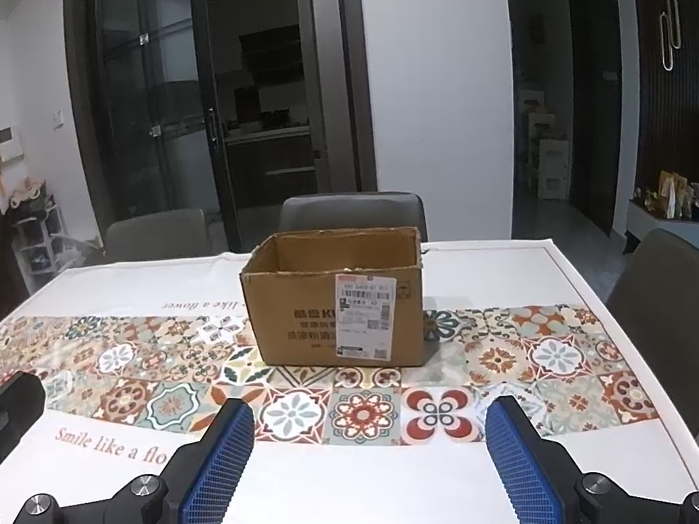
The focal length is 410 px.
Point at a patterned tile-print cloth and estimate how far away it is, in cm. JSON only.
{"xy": [167, 374], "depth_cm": 57.0}
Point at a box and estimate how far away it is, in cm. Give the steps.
Pixel: (316, 291)
Edge pixels: (246, 302), (421, 296)
Size in pixels = √((421 − 246)² + (302 − 296)²) = 175 px
Actual size ≈ 22.8 cm
Distance = focal length × actual size / size in pixels = 410 × 22.8 / 175 = 53.4 cm
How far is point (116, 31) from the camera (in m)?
1.454
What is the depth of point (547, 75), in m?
3.279
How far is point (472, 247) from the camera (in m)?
0.889
